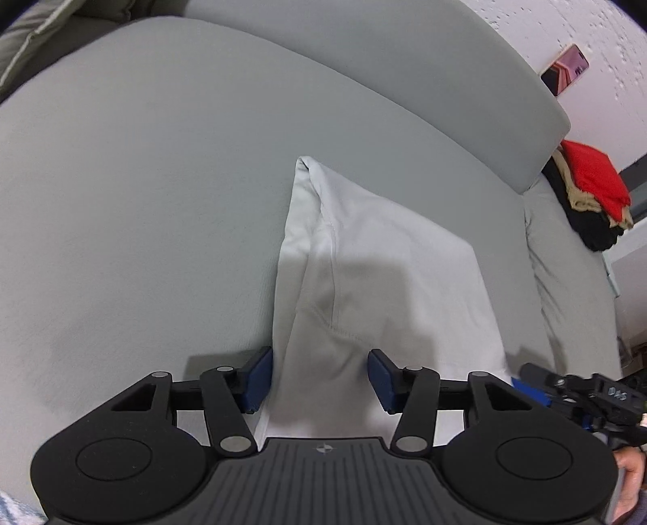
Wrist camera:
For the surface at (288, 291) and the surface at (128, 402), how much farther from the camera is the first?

about 10.5 cm

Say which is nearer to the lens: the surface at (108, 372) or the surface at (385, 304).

the surface at (108, 372)

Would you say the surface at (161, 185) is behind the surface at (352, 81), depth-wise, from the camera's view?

no

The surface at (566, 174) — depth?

about 48.9 cm

